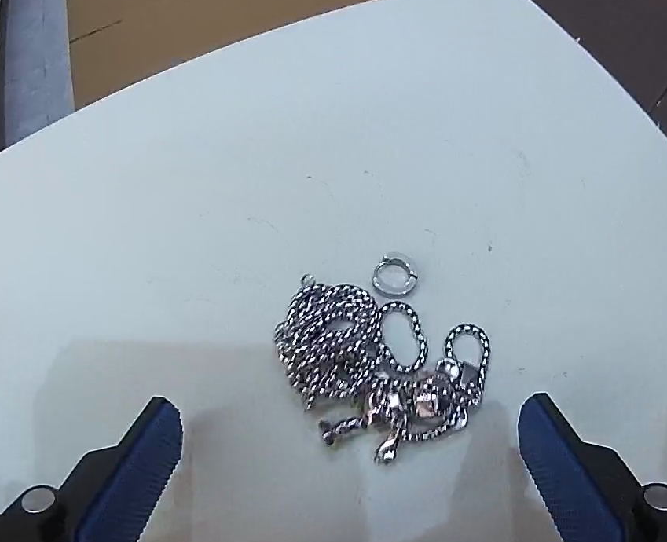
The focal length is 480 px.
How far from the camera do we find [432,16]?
0.627 feet

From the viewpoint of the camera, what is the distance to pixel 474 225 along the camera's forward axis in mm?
150

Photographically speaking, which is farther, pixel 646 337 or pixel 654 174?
pixel 654 174

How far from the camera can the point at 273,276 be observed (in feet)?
0.47

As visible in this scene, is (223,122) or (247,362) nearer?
(247,362)

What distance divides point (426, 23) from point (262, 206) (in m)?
0.11

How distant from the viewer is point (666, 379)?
0.13 m

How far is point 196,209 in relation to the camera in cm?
15.2

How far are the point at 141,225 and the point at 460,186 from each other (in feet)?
0.35

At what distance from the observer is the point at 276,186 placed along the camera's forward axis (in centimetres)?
15.5

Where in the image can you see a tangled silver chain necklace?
(379, 370)

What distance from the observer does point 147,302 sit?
0.457ft

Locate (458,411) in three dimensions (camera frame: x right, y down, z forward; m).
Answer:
(0.034, 0.038, 0.125)

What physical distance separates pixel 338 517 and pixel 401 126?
0.13 m

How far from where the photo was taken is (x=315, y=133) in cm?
16.4

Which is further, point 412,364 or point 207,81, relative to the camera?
point 207,81

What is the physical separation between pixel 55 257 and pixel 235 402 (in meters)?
0.08

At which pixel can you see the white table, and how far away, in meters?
(191, 208), 0.152 meters

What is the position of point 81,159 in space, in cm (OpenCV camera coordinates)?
(-9.5, -4.2, 16.1)

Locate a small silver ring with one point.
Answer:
[394, 271]
